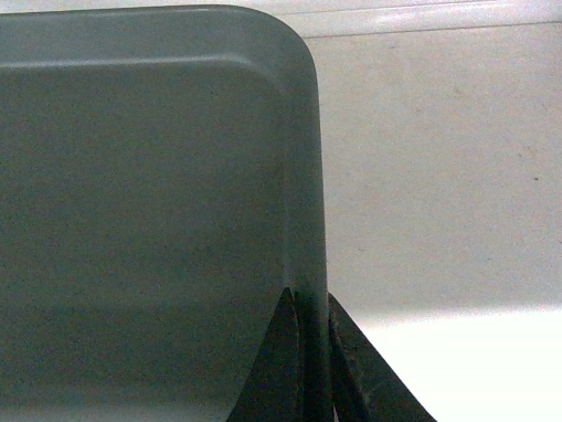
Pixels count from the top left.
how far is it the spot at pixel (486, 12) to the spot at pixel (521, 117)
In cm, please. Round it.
9 centimetres.

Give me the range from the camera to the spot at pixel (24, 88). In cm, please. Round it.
14 centimetres.

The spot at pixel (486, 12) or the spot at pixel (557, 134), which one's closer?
The spot at pixel (557, 134).

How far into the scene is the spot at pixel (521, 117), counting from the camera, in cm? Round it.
28 centimetres.

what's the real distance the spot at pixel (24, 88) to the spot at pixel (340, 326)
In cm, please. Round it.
13 centimetres.

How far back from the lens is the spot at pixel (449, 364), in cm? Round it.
19 centimetres.

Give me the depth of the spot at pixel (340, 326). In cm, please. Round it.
9 centimetres.

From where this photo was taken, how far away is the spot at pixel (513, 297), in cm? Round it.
21 centimetres.

